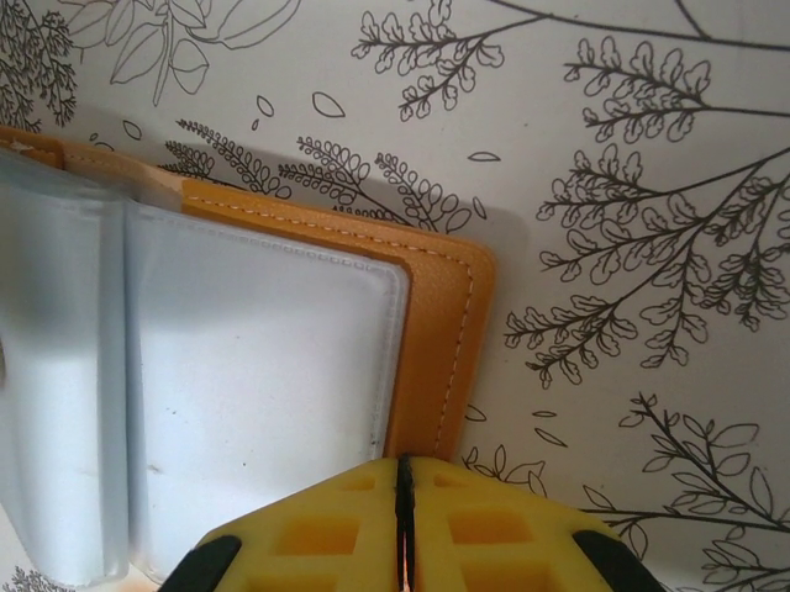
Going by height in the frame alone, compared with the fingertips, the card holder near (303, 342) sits higher.
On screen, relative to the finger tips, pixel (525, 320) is higher.
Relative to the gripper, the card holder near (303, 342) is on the left.
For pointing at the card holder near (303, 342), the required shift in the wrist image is up.
